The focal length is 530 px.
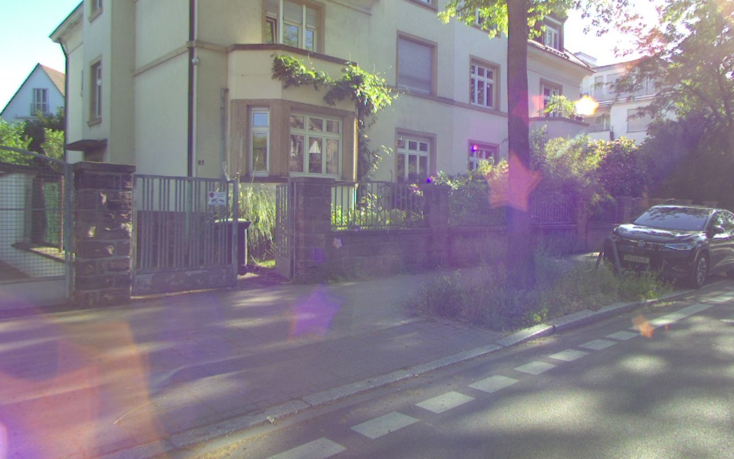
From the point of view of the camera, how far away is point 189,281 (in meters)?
8.08

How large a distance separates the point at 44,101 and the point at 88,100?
1704 inches

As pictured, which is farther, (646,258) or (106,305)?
(646,258)

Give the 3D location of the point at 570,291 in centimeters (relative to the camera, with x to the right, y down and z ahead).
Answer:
(307, 90, 806)

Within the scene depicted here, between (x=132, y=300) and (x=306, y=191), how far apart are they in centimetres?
322

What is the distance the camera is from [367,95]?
14604 mm

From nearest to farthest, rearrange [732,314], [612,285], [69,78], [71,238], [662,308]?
[71,238] → [732,314] → [662,308] → [612,285] → [69,78]

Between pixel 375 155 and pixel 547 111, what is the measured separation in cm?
1048

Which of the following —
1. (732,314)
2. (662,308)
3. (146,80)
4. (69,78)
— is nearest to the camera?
(732,314)

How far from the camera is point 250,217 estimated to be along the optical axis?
36.1ft

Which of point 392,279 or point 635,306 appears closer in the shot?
point 635,306

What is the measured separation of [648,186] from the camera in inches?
1089

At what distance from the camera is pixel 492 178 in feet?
42.0

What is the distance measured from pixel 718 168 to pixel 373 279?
2345cm

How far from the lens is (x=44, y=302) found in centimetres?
681

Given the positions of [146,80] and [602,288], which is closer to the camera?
[602,288]

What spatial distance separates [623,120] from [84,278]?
40648mm

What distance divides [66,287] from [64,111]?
59.3 feet

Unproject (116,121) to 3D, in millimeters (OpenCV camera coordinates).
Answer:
(-7425, -3112, 15905)

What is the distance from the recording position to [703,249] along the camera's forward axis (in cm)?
1032

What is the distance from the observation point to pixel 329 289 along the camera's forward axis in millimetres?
8458

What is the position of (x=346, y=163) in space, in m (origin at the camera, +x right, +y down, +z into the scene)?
(-0.55, -1.76, 14.73)

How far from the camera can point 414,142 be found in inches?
772
